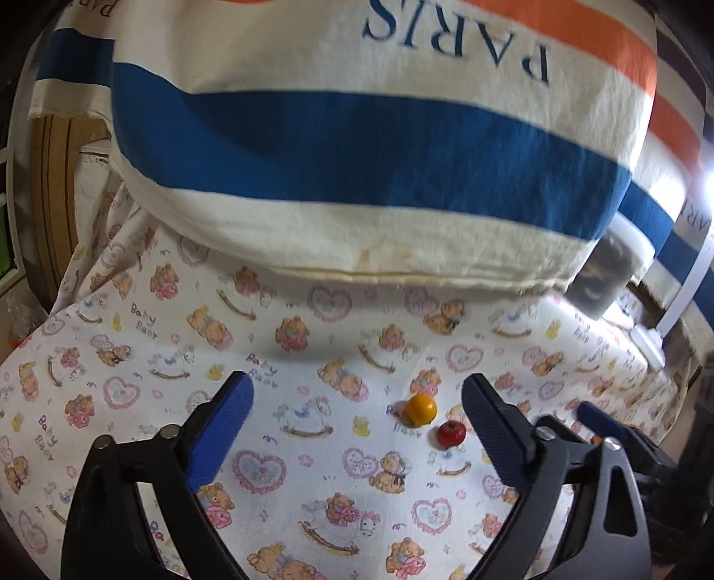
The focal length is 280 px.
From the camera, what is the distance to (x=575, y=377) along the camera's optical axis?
22.8 centimetres

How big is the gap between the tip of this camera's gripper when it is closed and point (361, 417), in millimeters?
108

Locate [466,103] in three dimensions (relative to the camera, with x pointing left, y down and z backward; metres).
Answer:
(-0.060, -0.104, -0.111)

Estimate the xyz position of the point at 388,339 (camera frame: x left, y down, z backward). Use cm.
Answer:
(-2.8, 3.5, -23.2)

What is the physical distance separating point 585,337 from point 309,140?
0.291m

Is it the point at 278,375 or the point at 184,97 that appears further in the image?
the point at 278,375

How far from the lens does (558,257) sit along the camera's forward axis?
0.473ft

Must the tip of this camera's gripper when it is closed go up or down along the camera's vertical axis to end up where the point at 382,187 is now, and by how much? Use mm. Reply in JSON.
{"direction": "up", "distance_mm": 92}

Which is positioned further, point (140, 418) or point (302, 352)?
point (302, 352)

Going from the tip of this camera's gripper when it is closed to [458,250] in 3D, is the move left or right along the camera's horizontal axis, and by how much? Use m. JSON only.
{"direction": "right", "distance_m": 0.059}

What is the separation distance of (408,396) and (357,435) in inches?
2.63

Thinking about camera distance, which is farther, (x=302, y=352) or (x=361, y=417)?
(x=302, y=352)

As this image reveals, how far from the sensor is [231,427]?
86 millimetres

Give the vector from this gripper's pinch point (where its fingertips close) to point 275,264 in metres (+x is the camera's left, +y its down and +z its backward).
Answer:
(0.043, -0.053, -0.012)

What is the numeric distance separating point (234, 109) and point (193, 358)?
203 millimetres

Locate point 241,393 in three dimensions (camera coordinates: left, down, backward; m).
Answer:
(0.045, 0.038, -0.097)

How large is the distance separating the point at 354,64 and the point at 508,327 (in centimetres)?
22.1

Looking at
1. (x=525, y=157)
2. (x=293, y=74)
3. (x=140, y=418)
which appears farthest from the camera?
(x=140, y=418)

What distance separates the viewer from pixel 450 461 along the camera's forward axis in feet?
0.654

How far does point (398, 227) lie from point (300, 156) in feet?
0.211

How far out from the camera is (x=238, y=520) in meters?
0.114

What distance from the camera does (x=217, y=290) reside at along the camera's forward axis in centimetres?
21.8

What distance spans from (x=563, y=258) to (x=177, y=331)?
32.2 centimetres

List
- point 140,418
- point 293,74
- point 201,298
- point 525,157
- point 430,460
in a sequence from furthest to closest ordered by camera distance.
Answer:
point 201,298
point 430,460
point 140,418
point 525,157
point 293,74

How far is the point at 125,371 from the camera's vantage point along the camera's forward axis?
169 millimetres

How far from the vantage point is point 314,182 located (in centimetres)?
13.3

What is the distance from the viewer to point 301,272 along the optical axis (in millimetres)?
146
